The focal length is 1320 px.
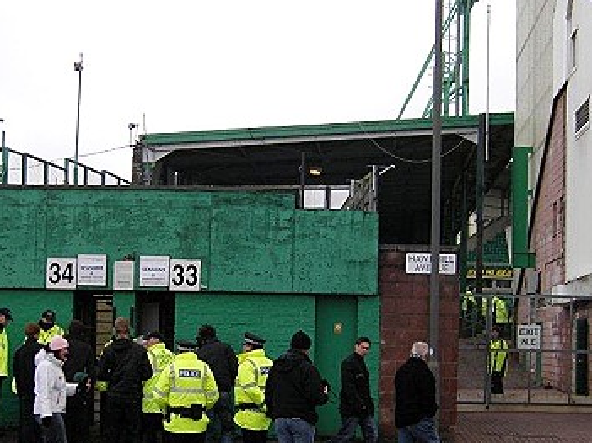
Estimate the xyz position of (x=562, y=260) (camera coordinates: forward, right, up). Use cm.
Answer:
(3682, 748, -109)

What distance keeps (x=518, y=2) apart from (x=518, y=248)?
495 inches

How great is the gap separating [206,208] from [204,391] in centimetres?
662

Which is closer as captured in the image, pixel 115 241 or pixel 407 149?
pixel 115 241

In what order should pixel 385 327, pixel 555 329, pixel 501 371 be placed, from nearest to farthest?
pixel 385 327 < pixel 501 371 < pixel 555 329

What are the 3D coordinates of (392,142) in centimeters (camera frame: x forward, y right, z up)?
(4158, 303, 250)

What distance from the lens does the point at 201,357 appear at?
16.3m

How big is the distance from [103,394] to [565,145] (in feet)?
70.9

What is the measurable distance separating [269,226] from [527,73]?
30.8m

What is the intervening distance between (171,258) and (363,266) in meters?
2.91

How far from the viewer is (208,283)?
1989 cm

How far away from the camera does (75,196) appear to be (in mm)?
20141

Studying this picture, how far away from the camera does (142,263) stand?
65.5ft

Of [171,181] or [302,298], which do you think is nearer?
[302,298]

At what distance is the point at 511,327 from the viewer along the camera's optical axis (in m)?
41.1

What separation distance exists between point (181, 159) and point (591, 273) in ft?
50.9

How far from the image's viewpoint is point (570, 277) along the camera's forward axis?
34589 millimetres

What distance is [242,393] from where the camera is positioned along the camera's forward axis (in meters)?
14.2

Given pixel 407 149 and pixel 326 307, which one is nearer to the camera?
pixel 326 307

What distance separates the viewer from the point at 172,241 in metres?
20.0

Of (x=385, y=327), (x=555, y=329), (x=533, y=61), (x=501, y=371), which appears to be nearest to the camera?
(x=385, y=327)

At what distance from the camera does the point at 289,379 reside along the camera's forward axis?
44.9 ft

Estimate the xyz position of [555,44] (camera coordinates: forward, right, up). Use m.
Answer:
(38.90, 7.67, 5.23)
